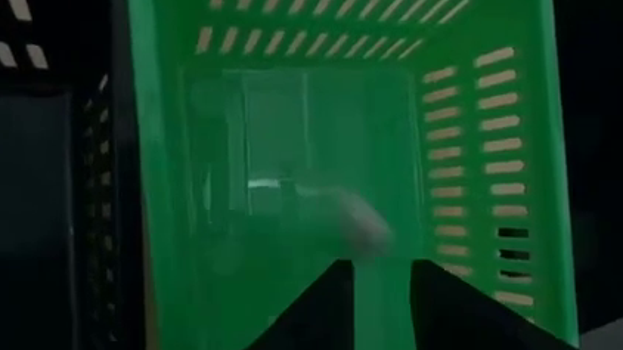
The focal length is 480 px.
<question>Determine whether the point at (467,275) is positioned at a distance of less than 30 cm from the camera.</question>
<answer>yes</answer>
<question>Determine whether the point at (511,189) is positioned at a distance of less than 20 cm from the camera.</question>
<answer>yes</answer>
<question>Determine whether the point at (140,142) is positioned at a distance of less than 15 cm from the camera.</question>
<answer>yes</answer>
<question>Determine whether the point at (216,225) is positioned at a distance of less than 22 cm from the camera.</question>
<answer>yes</answer>
